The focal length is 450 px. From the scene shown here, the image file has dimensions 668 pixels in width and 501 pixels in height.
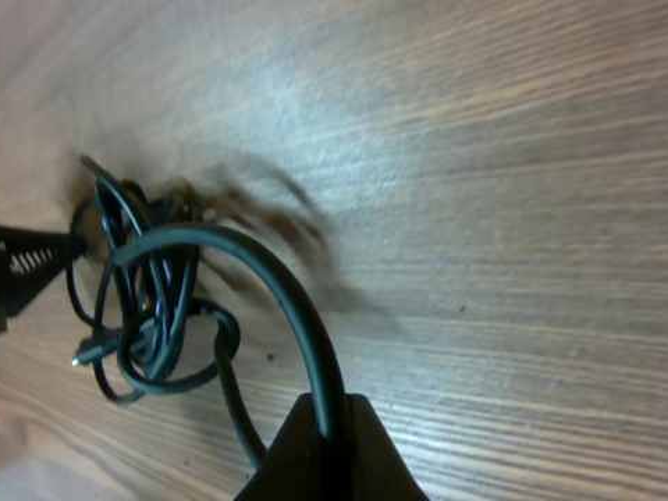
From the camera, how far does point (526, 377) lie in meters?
0.19

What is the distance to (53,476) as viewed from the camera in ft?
1.77

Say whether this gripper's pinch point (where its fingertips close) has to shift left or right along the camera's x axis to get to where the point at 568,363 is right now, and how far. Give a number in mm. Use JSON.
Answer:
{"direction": "right", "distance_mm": 92}

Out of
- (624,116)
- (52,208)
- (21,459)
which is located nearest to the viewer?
(624,116)

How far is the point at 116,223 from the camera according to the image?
0.30 m

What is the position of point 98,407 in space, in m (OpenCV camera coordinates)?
(-0.226, 0.150, 0.431)

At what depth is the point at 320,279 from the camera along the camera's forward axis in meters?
0.24

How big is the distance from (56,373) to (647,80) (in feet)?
1.81

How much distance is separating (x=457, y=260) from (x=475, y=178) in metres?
0.04

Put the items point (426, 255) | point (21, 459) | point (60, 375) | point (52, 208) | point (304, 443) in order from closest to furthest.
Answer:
point (304, 443)
point (426, 255)
point (52, 208)
point (60, 375)
point (21, 459)

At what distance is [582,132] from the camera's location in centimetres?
16.0

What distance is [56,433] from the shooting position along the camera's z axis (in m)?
0.51

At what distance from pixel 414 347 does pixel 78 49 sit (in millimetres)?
334

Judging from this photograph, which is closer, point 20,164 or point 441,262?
point 441,262

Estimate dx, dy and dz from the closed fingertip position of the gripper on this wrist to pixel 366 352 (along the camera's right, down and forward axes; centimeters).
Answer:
(1.7, 1.8, 13.8)

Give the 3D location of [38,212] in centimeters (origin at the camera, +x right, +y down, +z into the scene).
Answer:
(-28.6, -3.7, 43.5)

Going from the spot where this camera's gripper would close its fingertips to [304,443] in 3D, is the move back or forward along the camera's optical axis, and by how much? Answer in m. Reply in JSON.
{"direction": "back", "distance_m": 0.025}

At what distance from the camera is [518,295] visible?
183mm

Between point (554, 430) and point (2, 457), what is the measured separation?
77.2cm

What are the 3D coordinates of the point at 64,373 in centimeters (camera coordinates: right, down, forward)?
(-27.8, 12.7, 46.4)

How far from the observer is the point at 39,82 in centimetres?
38.9

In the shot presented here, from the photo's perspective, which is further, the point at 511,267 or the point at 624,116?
the point at 511,267

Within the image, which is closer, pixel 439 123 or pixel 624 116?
pixel 624 116

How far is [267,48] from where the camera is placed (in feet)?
0.77

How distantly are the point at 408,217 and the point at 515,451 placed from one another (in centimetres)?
11.2

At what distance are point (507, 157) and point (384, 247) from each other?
68 mm

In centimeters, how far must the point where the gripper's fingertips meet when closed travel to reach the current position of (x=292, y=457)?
3.1
